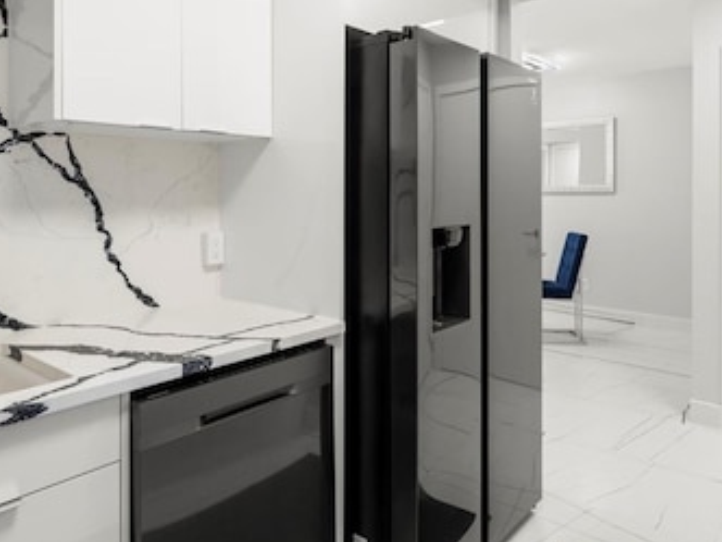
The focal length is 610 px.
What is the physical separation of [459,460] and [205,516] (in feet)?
2.84

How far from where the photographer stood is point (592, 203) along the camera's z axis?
6.53 meters

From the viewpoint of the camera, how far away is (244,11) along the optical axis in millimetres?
1911

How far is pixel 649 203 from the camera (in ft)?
20.1

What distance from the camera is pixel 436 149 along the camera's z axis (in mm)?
1769

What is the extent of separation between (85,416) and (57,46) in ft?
3.00

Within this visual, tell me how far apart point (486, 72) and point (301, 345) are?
108cm

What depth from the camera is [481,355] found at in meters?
2.14

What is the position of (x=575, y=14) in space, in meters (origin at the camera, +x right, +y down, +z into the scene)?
(1.47, -1.77, 4.02)

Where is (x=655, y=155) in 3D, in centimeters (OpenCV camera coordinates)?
(294, -117, 600)

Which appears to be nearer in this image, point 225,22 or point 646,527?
point 225,22

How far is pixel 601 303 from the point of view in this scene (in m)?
6.62

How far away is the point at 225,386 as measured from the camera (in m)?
1.52

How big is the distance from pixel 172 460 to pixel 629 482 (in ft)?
7.28

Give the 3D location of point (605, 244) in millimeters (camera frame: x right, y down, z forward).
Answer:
(2589, -307, 6484)

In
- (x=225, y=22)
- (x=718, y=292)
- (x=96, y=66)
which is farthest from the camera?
(x=718, y=292)

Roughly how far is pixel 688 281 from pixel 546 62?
8.26 ft

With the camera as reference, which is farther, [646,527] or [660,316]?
[660,316]

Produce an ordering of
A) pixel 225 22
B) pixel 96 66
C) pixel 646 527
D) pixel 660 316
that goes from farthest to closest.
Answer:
pixel 660 316, pixel 646 527, pixel 225 22, pixel 96 66

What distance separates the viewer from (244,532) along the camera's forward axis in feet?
5.24

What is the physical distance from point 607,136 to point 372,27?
508cm

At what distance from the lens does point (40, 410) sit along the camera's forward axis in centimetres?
120

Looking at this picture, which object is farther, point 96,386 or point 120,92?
point 120,92
